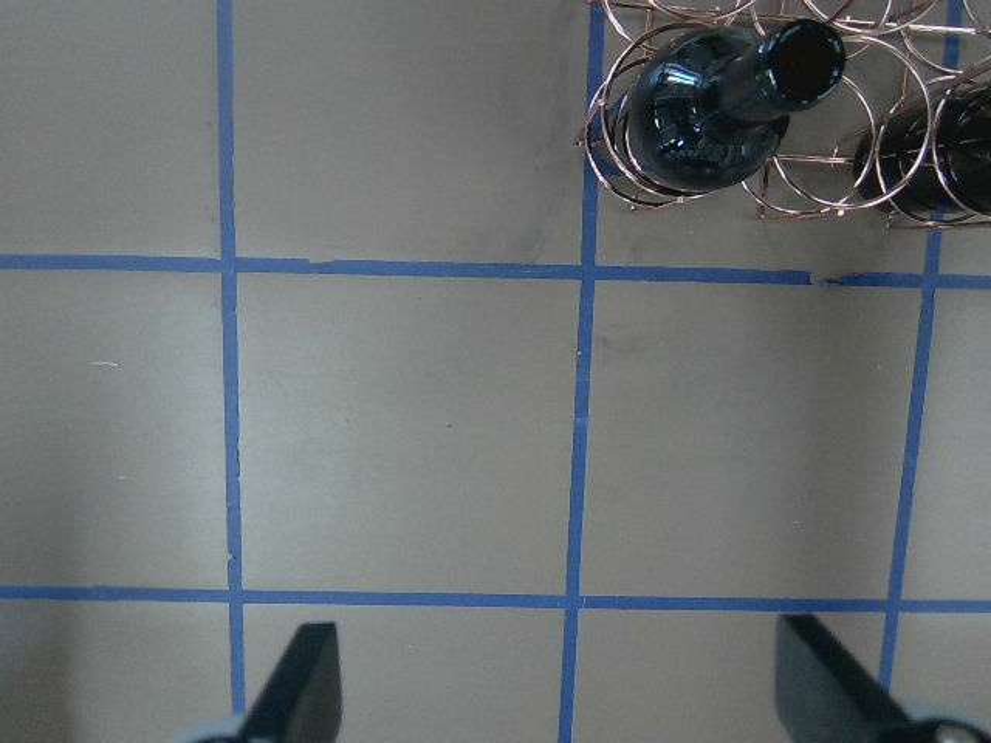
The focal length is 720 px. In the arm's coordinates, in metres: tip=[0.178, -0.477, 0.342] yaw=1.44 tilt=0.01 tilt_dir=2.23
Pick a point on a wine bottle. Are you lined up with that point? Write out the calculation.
Wine bottle: at (714, 99)
Spot straight below the gripper: (515, 411)
Gap right in the image ≈ 0.077 m
Gap up in the image ≈ 0.154 m
Image right, in the arm's axes = (cos(yaw), sin(yaw)) = (cos(1.44), sin(1.44)) = (0.130, 0.991)
Image up, in the arm's axes = (-sin(yaw), cos(yaw)) = (-0.991, 0.130)
Move = gap right * image right + gap up * image up = 0.077 * (0.130, 0.991) + 0.154 * (-0.991, 0.130) = (-0.143, 0.096) m
Target = tip + move = (0.178, -0.477) + (-0.143, 0.096) = (0.035, -0.381) m
Distance to move = sqrt((-0.143)^2 + 0.096^2) = 0.172 m
Lined up (within 0.02 m)? 0.172 >= 0.02, so no
